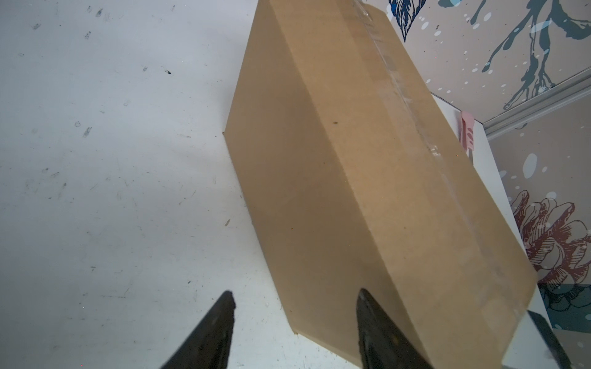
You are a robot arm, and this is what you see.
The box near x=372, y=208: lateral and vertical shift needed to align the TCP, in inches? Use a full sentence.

Move 1.6 in to the right and 1.2 in up to align with the box.

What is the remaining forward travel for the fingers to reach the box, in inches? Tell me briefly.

The box is 1.0 in ahead.

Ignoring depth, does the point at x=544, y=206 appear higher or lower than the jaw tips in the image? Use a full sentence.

In the image, the point at x=544, y=206 appears higher than the jaw tips.

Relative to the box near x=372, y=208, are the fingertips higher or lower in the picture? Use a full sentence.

The fingertips are lower in the picture.

